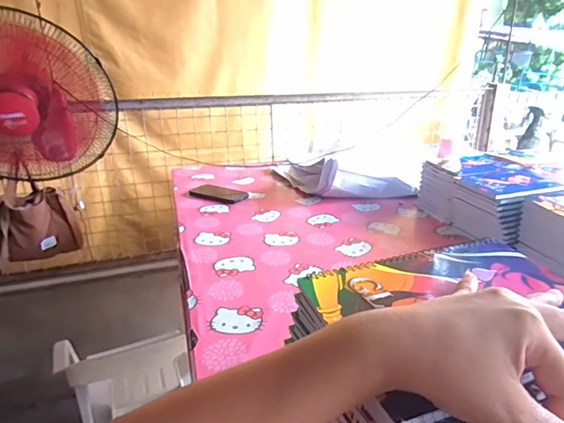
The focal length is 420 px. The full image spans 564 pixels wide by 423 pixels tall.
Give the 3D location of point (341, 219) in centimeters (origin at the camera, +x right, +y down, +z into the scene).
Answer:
(15.3, 2.1, 106.2)

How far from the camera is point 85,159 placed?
4.250 feet

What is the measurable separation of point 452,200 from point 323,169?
350 millimetres

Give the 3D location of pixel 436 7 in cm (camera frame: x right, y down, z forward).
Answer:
(73.6, -96.7, 194.6)

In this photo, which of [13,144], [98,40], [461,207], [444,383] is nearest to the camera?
[444,383]

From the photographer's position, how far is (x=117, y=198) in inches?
65.85

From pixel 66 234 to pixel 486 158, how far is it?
1.349 metres

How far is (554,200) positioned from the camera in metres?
0.802

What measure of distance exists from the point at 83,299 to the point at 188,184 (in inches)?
24.87

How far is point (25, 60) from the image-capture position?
119.9 centimetres

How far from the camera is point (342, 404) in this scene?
0.682 feet

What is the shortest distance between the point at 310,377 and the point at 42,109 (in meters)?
1.254

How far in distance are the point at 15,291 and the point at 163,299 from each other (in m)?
0.499

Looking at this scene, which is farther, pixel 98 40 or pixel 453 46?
pixel 453 46

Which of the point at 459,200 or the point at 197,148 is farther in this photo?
the point at 197,148

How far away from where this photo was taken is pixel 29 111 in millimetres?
1094

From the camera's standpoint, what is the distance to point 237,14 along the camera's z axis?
171.2 cm

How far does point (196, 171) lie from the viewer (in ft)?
4.932

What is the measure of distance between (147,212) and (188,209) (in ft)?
1.798

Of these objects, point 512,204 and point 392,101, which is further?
point 392,101

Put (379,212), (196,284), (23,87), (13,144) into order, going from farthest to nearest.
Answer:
1. (13,144)
2. (23,87)
3. (379,212)
4. (196,284)

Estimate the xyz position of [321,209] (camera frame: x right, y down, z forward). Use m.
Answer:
(0.110, -0.006, 1.136)

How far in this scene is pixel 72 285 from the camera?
1.605 meters
